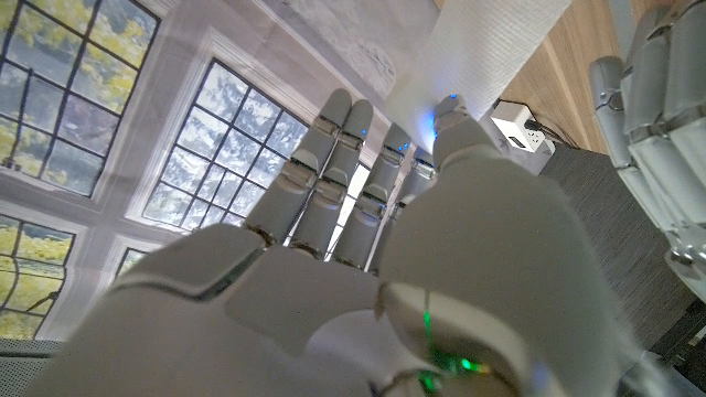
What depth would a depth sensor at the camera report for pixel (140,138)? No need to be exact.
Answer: approx. 0.36 m
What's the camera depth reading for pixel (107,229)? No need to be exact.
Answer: approx. 0.40 m
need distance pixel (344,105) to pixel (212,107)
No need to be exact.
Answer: approx. 0.34 m
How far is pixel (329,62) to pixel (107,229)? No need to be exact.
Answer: approx. 0.45 m
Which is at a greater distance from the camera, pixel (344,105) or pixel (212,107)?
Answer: pixel (212,107)
